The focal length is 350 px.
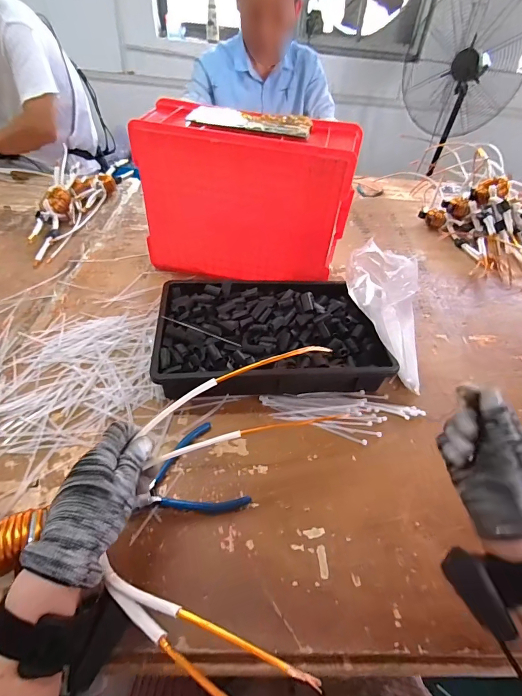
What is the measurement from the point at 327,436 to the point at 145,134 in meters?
0.564

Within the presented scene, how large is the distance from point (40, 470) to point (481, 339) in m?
0.774

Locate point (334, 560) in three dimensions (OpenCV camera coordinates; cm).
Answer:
(8.3, 23.9, 39.6)

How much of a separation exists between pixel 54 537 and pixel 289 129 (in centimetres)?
65.9

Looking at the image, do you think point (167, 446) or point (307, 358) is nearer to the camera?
point (167, 446)

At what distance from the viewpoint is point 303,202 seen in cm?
63.5

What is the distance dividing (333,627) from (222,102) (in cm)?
130.3

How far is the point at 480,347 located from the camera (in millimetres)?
686

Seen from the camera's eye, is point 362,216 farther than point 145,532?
Yes

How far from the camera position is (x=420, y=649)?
34.5 centimetres

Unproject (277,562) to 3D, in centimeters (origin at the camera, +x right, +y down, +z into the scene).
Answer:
(1.8, 23.7, 39.0)

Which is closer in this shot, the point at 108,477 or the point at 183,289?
the point at 108,477

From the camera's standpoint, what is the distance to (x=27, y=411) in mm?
495

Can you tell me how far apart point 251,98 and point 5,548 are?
4.114 feet

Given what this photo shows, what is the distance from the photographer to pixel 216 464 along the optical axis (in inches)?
18.42

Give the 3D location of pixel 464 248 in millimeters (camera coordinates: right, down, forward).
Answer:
(564, -276, 980)

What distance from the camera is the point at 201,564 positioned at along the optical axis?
1.261 ft

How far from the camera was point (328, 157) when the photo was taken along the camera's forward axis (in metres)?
0.562

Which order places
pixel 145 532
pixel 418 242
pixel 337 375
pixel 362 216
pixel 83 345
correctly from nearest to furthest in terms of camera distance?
pixel 145 532 < pixel 337 375 < pixel 83 345 < pixel 418 242 < pixel 362 216

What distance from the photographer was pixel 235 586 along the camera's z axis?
371 mm

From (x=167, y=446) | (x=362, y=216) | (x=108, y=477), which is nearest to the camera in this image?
(x=108, y=477)

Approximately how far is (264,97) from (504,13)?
4.753 feet

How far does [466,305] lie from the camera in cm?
78.4
